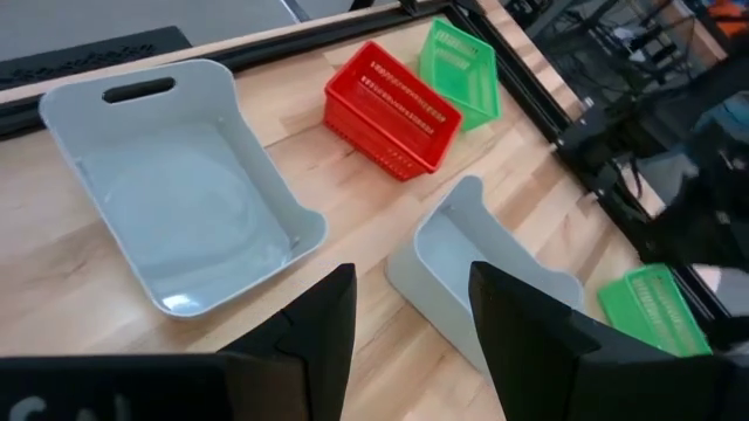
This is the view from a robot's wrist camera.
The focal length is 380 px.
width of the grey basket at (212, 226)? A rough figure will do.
The grey basket at (212, 226) is approximately 0.14m in width.
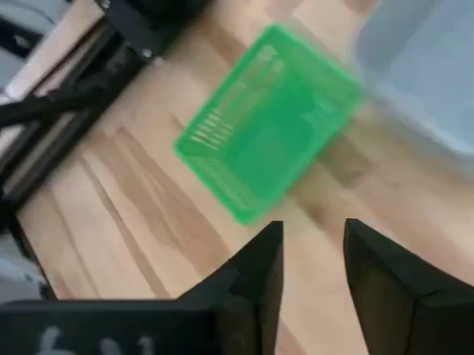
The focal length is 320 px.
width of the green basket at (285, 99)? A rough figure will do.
The green basket at (285, 99) is approximately 0.11m in width.
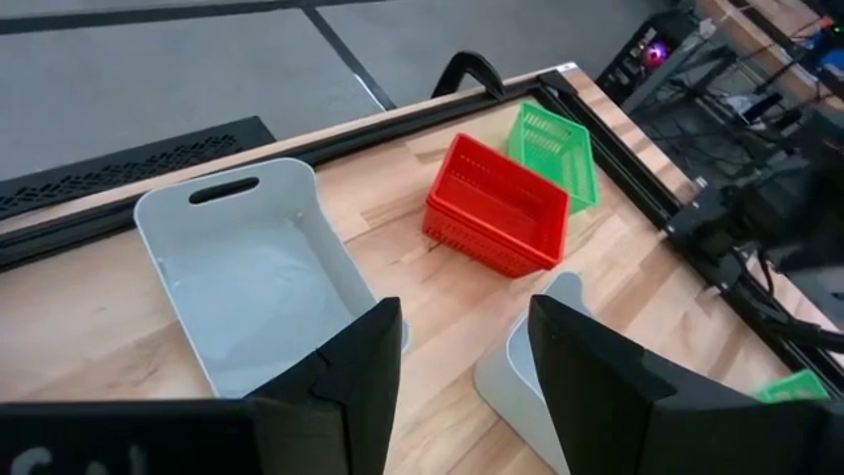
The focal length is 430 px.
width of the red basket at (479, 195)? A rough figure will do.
The red basket at (479, 195) is approximately 0.17m in width.
